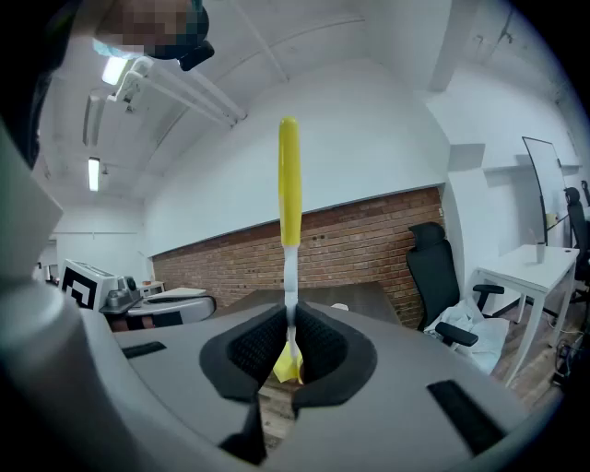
### what depth is the long yellow plastic brush @ 289,184 at
[metres] A rough figure will do. Answer in JSON.
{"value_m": 0.1}

### How far apart are point 272,246 and the long yellow plastic brush @ 289,184 in real space, point to point? [metres] A rough figure will do. Answer in JSON.
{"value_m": 1.3}

### What is the direct line distance between point 197,146 and point 359,219? [metres] A rough figure will do. Answer in JSON.
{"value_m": 2.4}

